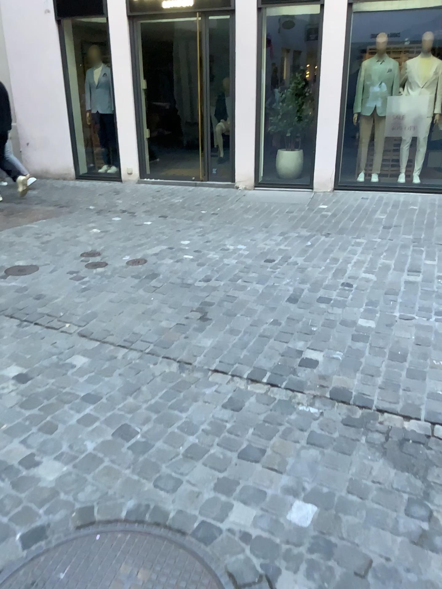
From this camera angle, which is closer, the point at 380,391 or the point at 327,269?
the point at 380,391

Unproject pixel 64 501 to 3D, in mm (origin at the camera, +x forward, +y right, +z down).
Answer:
(1677, -531, 729)

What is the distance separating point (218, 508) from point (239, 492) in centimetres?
10

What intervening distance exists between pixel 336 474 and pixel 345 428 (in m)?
0.30

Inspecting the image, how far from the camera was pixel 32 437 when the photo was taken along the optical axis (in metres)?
2.01

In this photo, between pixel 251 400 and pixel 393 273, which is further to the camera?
pixel 393 273

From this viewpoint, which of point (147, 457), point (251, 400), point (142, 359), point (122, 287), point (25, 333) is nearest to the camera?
point (147, 457)

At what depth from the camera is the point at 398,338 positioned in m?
2.80

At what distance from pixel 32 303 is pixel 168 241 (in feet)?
5.17

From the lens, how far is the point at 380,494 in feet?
5.61

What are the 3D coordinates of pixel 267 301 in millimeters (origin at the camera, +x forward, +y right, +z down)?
(3307, 316, 90)

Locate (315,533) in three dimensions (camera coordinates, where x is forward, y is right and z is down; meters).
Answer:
(1.55, 0.30, 0.78)

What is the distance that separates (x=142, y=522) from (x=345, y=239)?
362cm

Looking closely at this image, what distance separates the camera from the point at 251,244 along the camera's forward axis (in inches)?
178

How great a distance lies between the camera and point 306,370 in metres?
2.52

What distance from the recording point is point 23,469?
1822 mm

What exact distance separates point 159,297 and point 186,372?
99 centimetres

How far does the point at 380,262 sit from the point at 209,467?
8.92 ft

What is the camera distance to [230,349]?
2.73 m

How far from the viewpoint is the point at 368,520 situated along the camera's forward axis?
5.26 ft

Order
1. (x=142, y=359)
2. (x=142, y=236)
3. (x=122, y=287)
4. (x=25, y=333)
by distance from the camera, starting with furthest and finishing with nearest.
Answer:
(x=142, y=236) → (x=122, y=287) → (x=25, y=333) → (x=142, y=359)

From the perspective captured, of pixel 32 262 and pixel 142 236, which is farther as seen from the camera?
pixel 142 236

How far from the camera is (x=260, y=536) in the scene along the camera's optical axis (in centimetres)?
154
